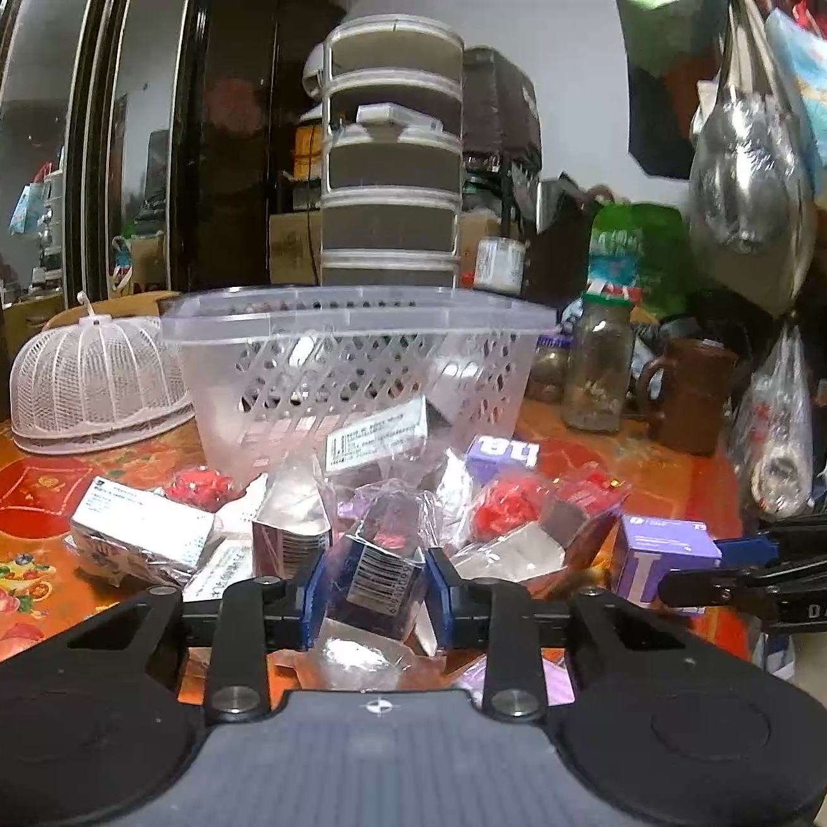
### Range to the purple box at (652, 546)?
20.7cm

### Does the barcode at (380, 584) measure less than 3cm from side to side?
yes

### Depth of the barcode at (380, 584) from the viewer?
13.2cm

